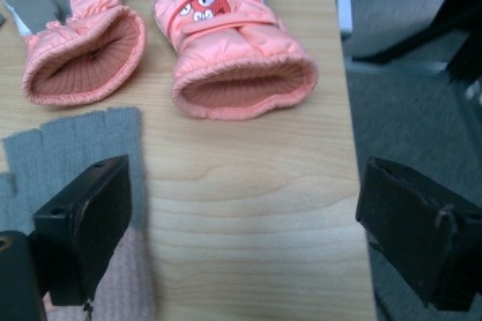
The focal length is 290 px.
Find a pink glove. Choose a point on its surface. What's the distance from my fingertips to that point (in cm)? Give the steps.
Where the fingertips would meet: at (238, 181), depth ≈ 11.2 cm
Pink glove: at (245, 73), depth ≈ 18.7 cm
Forward = object depth − fingertip depth = 18.7 − 11.2 = 7.5 cm
Right of the fingertips ≈ 1.0 cm
Down from the fingertips ≈ -6.3 cm
Distance = √(forward² + right² + down²) = √(7.5² + 1.0² + (-6.3)²) = 9.8 cm
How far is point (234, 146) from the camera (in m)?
0.203
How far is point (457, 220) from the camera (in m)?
0.062
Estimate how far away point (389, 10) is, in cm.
135.8
